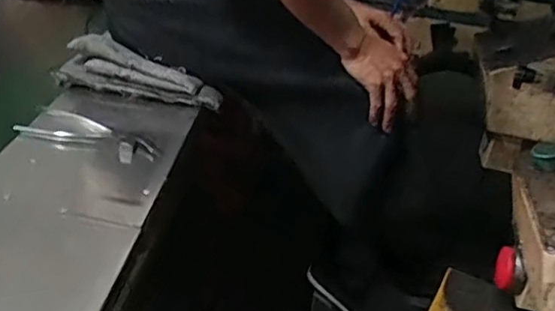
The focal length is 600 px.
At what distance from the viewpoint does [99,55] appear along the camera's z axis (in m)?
0.955

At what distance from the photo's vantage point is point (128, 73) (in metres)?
0.954

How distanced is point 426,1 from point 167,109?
916mm

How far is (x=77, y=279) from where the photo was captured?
26.28 inches

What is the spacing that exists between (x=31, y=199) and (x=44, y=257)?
83 mm

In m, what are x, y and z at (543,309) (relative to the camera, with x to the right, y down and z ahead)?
(0.318, 0.185, 0.716)

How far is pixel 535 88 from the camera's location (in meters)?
1.050

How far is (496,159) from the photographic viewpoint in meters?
1.250

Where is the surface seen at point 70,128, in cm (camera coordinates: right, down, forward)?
(-29.6, -3.9, 85.7)

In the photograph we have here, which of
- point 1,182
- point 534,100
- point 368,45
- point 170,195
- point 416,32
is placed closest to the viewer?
point 1,182

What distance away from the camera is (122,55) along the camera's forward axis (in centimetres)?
95.7

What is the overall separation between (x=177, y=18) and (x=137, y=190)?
318 millimetres

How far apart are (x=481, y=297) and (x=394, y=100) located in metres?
0.429

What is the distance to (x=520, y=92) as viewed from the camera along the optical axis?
41.78 inches

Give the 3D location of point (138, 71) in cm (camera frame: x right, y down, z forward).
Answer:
(-22.0, -13.3, 95.2)

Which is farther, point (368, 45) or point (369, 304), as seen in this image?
point (369, 304)

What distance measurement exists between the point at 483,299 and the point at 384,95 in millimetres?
451

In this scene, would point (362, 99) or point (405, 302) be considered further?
point (405, 302)

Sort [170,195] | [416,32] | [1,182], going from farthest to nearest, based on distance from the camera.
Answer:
[416,32]
[170,195]
[1,182]

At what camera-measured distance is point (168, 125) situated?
0.995 metres

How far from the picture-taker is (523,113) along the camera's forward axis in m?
1.142

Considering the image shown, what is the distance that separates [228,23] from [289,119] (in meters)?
0.228

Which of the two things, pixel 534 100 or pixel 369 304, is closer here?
pixel 534 100
